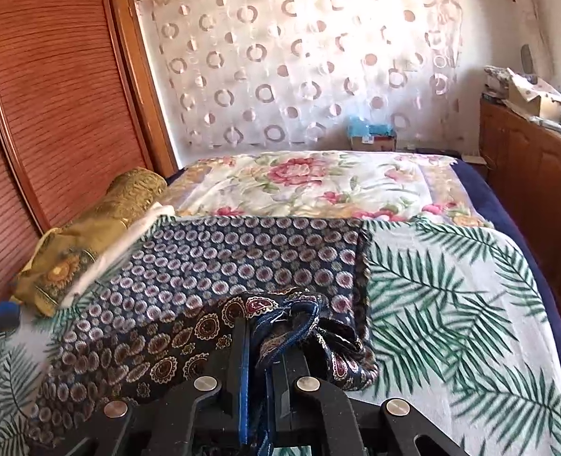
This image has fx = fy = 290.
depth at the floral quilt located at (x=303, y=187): 1.13 metres
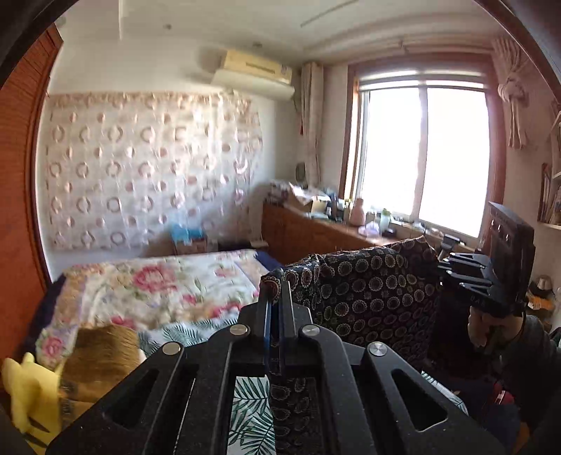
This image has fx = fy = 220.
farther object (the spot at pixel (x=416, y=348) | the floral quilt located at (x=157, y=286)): the floral quilt located at (x=157, y=286)
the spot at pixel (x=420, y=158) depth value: 1.33 metres
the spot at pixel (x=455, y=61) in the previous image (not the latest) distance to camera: 1.42 metres
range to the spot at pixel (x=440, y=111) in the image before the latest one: 1.64 metres
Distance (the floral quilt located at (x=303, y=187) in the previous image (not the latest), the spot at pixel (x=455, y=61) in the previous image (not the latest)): 1.45 metres
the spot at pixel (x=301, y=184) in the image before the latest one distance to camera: 1.16 metres
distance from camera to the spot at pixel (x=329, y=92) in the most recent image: 1.82 metres
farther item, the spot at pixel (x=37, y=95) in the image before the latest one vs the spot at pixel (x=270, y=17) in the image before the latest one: the spot at pixel (x=270, y=17) in the image before the latest one
